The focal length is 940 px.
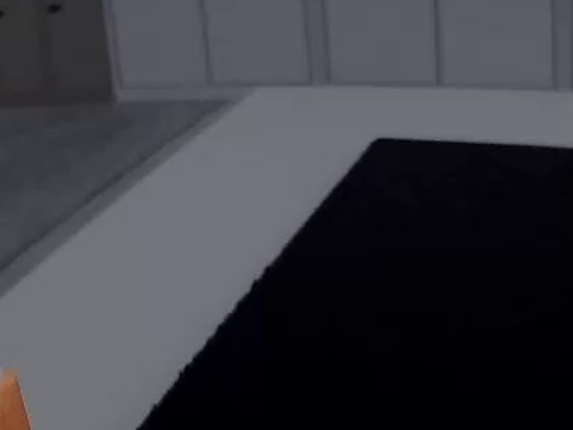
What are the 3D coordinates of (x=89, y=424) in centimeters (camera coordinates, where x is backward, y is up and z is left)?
(-51.5, -11.9, 11.6)

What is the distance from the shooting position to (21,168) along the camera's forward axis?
3805mm

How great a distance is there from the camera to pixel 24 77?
14.367ft

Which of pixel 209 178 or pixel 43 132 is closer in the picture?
pixel 209 178

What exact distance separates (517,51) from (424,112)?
8.370 feet

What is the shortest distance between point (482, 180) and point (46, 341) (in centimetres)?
40.3

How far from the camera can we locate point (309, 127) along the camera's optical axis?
1027mm

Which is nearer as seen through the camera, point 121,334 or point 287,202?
point 121,334

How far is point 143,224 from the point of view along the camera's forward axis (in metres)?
0.797

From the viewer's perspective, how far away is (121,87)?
4.175m

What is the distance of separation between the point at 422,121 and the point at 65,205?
2538 mm

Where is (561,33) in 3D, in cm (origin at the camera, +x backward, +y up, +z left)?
(-334.0, 69.3, -102.1)

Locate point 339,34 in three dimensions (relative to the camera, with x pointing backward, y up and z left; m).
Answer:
(-3.663, 0.718, -0.204)

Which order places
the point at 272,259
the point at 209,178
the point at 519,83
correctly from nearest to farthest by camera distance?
the point at 272,259
the point at 209,178
the point at 519,83

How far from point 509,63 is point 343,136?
265.1cm

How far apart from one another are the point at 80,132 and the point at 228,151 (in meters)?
3.323

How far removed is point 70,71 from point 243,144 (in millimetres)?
3482

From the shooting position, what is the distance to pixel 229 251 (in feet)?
2.379

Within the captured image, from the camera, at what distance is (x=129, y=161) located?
12.224 feet

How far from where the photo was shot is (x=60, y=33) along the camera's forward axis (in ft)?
13.784

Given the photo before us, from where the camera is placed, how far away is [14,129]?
4.374m

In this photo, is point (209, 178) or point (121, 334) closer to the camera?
point (121, 334)

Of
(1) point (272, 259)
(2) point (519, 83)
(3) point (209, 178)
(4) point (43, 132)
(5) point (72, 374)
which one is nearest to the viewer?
(5) point (72, 374)
